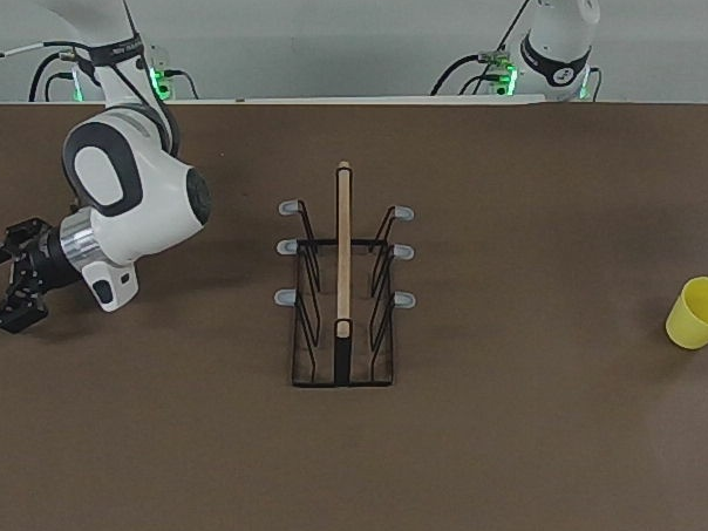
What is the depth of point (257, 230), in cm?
108.7
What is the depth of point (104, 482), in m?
0.864
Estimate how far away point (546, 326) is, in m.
1.000
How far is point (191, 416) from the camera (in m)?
0.916
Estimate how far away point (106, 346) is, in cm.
96.8
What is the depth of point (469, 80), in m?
1.465
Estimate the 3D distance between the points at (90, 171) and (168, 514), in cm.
40.8
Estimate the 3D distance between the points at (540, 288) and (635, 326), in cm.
13.6
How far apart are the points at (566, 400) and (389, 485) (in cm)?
26.1
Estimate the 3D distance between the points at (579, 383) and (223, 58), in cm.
136.1
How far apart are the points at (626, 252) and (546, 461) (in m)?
0.357
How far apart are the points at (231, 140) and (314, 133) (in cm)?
13.9
